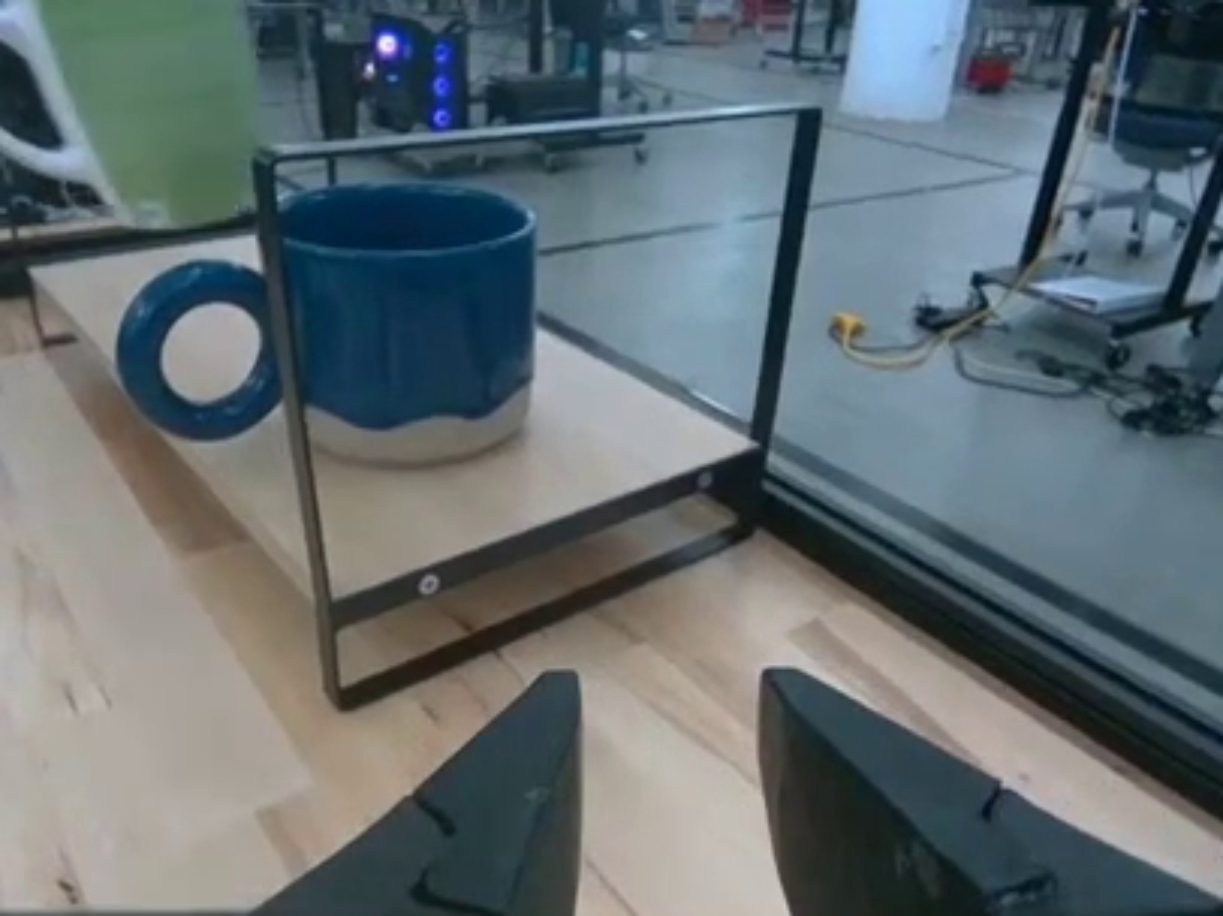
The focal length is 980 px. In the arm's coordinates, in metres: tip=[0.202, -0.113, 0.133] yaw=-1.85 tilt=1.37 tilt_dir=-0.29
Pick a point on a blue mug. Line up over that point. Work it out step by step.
Blue mug: at (456, 396)
Where the gripper would land: below the image
Error right in the image ≈ -0.051 m
Error up in the image ≈ 0.267 m
Image right, in the arm's axes = (cos(yaw), sin(yaw)) = (cos(-1.85), sin(-1.85)) = (-0.276, -0.961)
Image up, in the arm's axes = (-sin(yaw), cos(yaw)) = (0.961, -0.276)
Move = error right × image right + error up × image up = -0.051 × (-0.276, -0.961) + 0.267 × (0.961, -0.276) = (0.271, -0.025) m
Target = tip + move = (0.202, -0.113) + (0.271, -0.025) = (0.473, -0.138) m
Distance to move = √(0.271² + (-0.025)²) = 0.272 m
Lined up already (within 0.02 m)? 0.272 ≥ 0.02, so no
